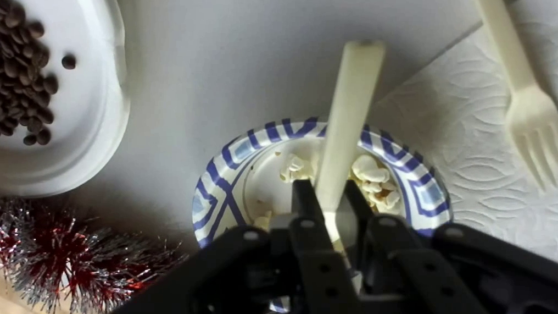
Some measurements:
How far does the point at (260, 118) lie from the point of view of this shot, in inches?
9.5
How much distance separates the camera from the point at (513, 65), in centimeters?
20.2
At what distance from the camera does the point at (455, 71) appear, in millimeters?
213
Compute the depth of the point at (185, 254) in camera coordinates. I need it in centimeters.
30.0
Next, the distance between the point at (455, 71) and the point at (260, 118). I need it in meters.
0.107
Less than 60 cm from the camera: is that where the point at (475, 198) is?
yes
